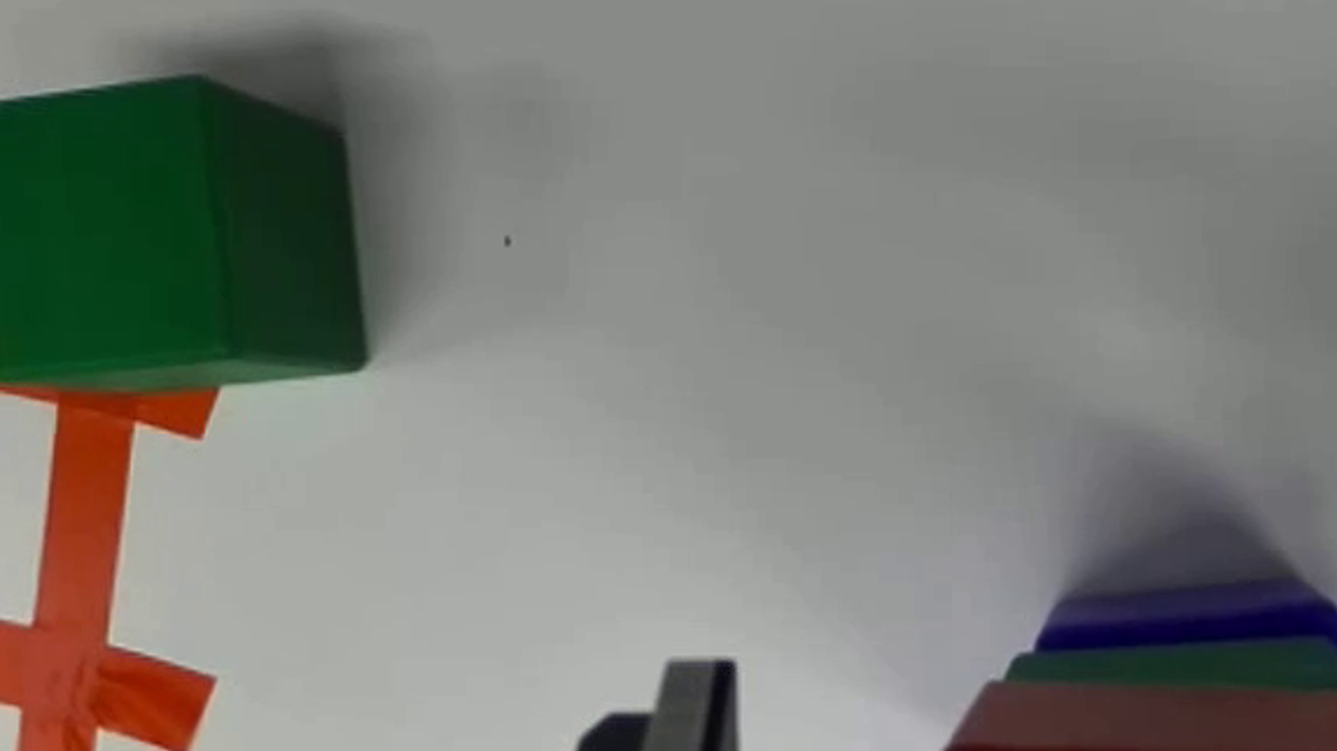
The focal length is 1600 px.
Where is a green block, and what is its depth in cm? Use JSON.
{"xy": [157, 192], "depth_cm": 27.6}
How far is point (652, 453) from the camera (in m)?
0.317
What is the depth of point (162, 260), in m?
0.277
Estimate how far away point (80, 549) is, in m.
0.339
